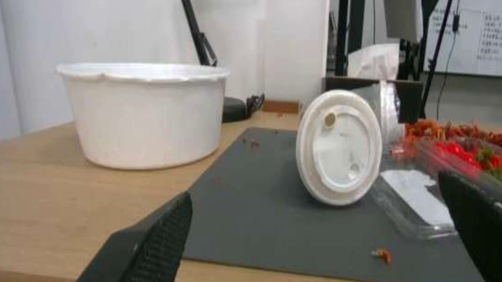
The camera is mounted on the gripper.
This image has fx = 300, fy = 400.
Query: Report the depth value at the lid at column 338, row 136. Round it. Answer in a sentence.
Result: Seen from the camera, the lid at column 338, row 136 lies at a depth of 0.30 m.
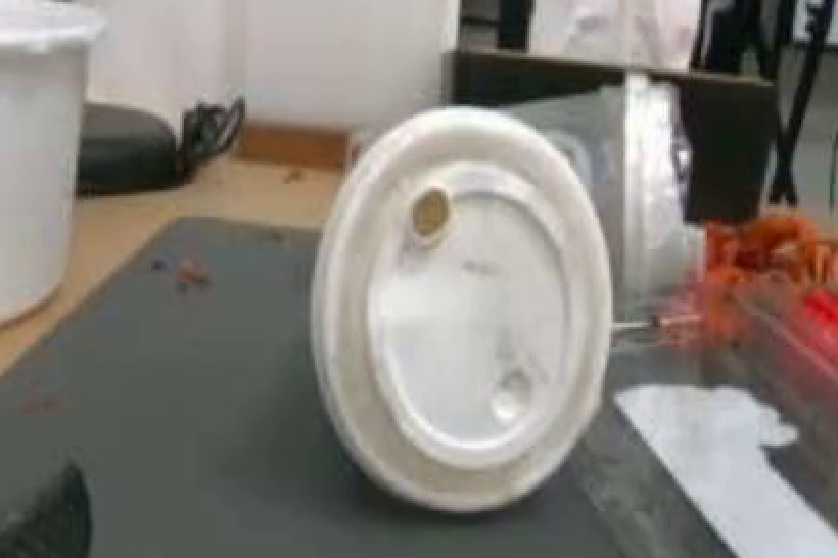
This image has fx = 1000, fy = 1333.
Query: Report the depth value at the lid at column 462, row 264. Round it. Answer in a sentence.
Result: Seen from the camera, the lid at column 462, row 264 lies at a depth of 0.28 m.
